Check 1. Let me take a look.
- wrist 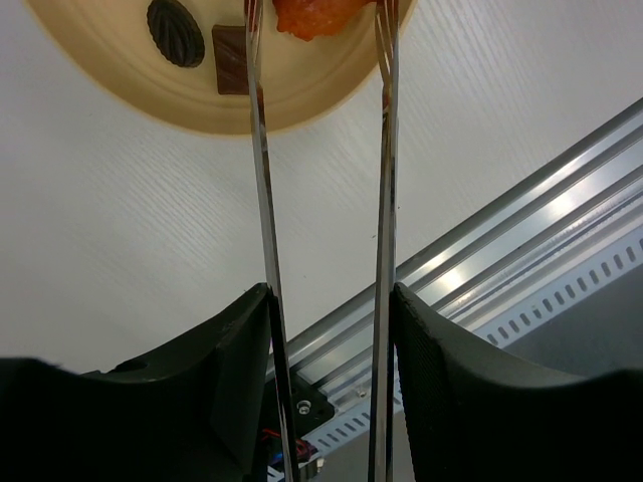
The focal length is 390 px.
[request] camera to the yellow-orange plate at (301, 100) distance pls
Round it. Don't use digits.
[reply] nine inches
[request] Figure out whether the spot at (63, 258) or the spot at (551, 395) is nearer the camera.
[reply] the spot at (551, 395)
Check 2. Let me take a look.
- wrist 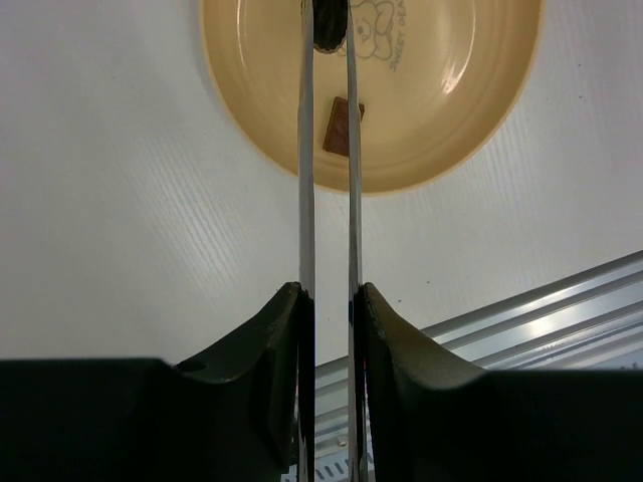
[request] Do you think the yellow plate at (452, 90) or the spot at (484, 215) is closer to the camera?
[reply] the yellow plate at (452, 90)
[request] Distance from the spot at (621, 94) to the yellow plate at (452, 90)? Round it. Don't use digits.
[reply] five inches
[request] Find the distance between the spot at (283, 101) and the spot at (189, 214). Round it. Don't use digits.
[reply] four inches
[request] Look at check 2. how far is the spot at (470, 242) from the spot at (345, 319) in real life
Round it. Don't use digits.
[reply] five inches
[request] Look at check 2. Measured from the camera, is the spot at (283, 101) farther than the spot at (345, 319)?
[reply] no
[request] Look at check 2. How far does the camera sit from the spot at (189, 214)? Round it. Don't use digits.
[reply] twelve inches
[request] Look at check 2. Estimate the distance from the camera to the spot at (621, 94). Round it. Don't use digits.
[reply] eleven inches
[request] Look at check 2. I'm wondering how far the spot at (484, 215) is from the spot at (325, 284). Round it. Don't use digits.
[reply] five inches
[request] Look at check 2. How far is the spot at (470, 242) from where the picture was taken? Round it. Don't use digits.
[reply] twelve inches
